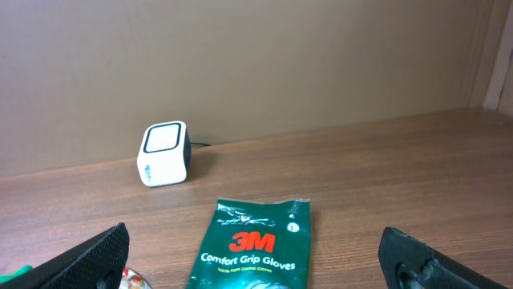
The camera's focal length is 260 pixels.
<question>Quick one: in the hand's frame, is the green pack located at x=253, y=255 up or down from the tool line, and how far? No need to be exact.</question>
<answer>7 inches down.</answer>
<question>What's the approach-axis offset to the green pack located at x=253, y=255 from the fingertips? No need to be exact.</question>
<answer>6 inches.</answer>
